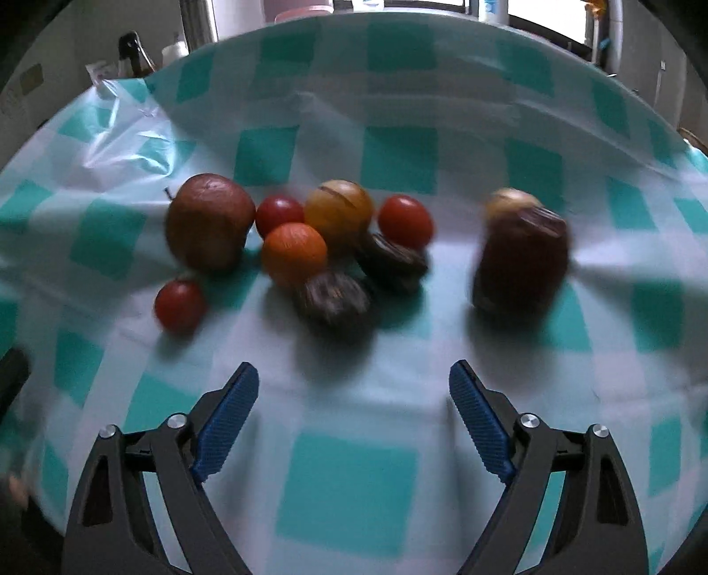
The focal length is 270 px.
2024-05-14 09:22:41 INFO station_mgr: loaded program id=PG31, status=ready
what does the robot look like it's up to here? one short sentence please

it seems to be getting ready to pick up one of the small fruits with its gripper.

What's the range from the camera to point (338,460)? (Unit: cm) Number only.

10.6

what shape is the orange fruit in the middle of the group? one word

round

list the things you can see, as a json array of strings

["gripper fingers with blue pads", "small red round fruits", "orange round fruit", "yellowish round fruit", "brownish-red round fruit with a stem", "dark wrinkled fruits", "large dark wrinkled fruit", "checked tablecloth"]

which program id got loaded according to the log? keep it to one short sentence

the loaded program id was PG31.

How far away does the checked tabletop at pixel (349,486) sit from the point where this was shot? (Unit: cm) Number only.

9.8

What's the camera depth reading for point (169,178)? (Unit: cm) Number only.

18.5

